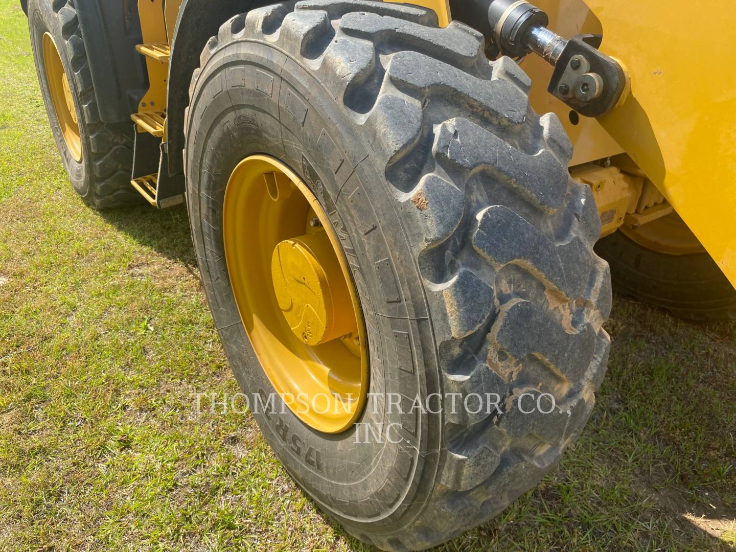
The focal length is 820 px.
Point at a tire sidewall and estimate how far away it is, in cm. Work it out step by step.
Location: (366, 253)
Edges: (244, 43), (399, 525)
Size in pixels = sqrt((399 - 244)**2 + (525 - 43)**2) = 506 px
Actual size ~ 119.0 cm
Distance from the camera = focal length * actual size / size in pixels = 820 * 119.0 / 506 = 192.8 cm
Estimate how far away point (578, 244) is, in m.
1.797
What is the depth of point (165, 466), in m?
2.524
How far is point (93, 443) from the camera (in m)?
2.588
